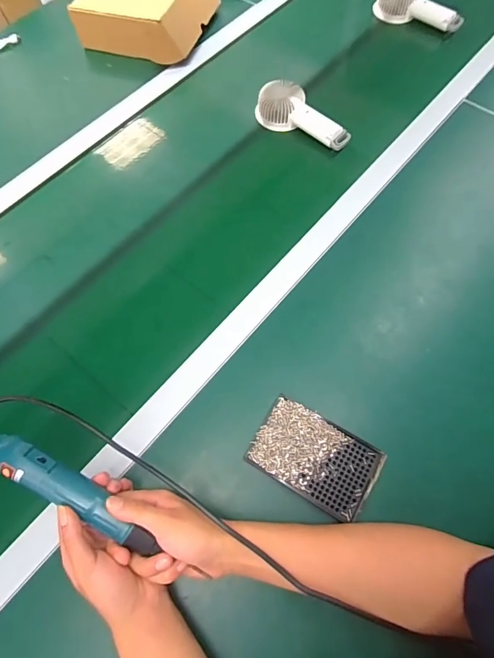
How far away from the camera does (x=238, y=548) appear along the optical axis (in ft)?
1.159

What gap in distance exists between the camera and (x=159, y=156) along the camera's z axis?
652 millimetres

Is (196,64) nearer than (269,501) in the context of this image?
No

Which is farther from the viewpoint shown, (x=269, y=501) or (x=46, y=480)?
(x=269, y=501)

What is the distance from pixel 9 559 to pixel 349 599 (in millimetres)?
358

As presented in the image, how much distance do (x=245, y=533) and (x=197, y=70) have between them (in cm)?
80.2

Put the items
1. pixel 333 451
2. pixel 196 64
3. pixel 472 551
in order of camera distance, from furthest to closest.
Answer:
1. pixel 196 64
2. pixel 333 451
3. pixel 472 551

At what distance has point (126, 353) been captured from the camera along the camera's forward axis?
0.501 meters

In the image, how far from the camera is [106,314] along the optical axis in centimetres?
51.2

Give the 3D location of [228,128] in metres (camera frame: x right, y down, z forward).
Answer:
(-0.033, -0.360, 0.662)

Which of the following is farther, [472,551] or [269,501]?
[269,501]

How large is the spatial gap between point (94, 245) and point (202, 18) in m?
0.531

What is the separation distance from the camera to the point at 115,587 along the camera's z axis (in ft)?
1.090

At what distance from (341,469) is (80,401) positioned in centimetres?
32.8

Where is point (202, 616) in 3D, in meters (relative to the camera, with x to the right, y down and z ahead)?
(-0.046, 0.297, 0.381)

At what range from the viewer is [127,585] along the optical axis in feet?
1.113

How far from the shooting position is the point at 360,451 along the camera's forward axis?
428 mm

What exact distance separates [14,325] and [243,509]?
418 millimetres

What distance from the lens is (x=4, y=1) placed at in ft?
4.564

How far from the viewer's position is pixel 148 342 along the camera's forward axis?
1.665 ft

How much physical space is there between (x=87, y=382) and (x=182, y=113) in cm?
51.1

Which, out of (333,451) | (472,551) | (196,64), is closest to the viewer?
(472,551)

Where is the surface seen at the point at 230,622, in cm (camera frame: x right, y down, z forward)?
(-1.7, 30.2, 38.0)
